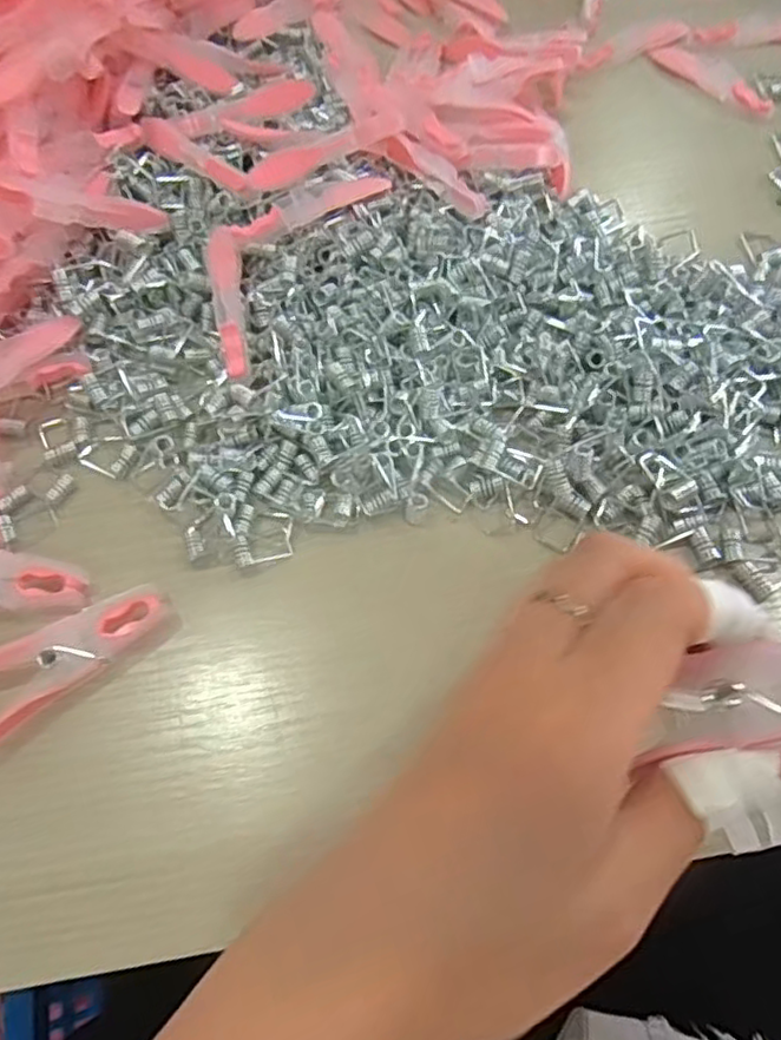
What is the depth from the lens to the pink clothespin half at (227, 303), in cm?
32.1
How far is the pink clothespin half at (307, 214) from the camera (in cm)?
33.0
